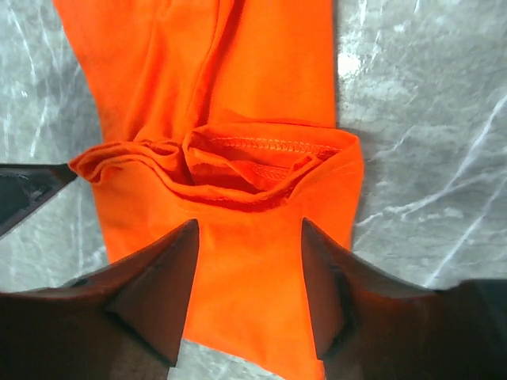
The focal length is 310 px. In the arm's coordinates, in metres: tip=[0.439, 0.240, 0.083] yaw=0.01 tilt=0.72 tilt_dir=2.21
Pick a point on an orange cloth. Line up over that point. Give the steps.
Orange cloth: at (214, 90)
Spot straight below the gripper: (278, 204)
Offset right in the picture: about -0.052 m
Offset up in the picture: about 0.062 m
Picture right, in the arm's axes = (cos(yaw), sin(yaw)) = (cos(0.01), sin(0.01)) = (1.000, 0.010)
Picture up, in the arm's axes = (-sin(yaw), cos(yaw)) = (-0.010, 1.000)
Move = offset right * picture right + offset up * picture up = -0.052 * (1.000, 0.010) + 0.062 * (-0.010, 1.000) = (-0.053, 0.061) m
New position = tip + move = (0.439, 0.240) + (-0.053, 0.061) = (0.386, 0.301) m
Length of the move = sqrt((-0.053)^2 + 0.061^2) = 0.081 m
Lined up before the move (within 0.02 m)? 0.081 >= 0.02, so no
